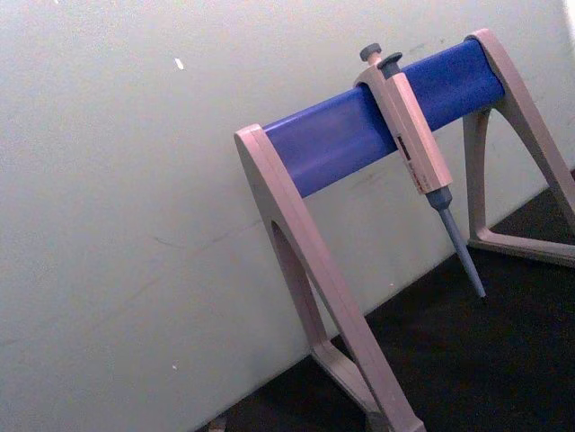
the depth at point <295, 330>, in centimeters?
43.1 centimeters
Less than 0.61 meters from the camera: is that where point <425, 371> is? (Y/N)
Y
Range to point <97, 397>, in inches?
14.6 inches
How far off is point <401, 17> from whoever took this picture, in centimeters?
40.5 centimeters
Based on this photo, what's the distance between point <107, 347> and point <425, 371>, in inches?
12.3 inches
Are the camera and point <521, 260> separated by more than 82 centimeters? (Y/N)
N
